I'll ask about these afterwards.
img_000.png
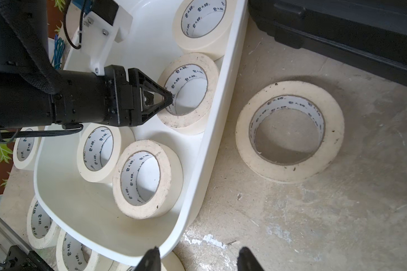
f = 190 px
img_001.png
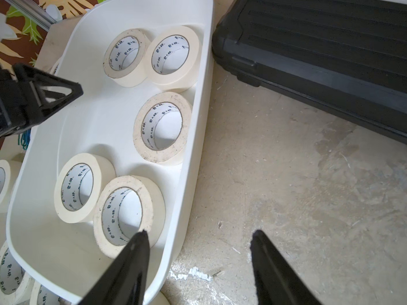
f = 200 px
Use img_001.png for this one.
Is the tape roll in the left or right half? Left
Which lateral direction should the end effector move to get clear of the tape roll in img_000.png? Left
